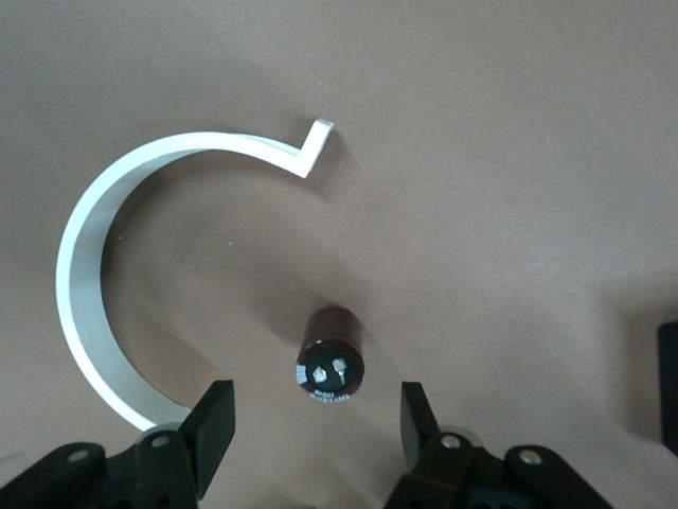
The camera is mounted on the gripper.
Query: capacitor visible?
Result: yes
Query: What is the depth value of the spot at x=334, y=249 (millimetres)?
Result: 207
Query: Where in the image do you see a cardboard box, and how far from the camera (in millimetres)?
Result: not visible
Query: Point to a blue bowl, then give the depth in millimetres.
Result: not found
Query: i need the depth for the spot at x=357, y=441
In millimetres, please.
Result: 228
